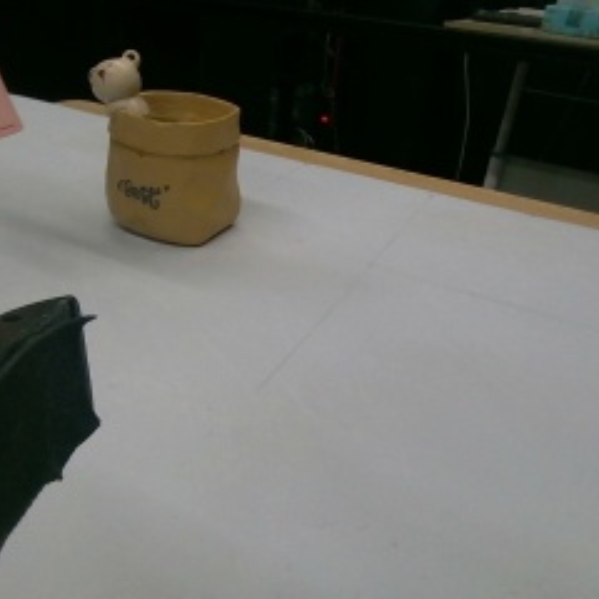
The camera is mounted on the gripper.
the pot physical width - 75 millimeters.
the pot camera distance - 307 millimeters.
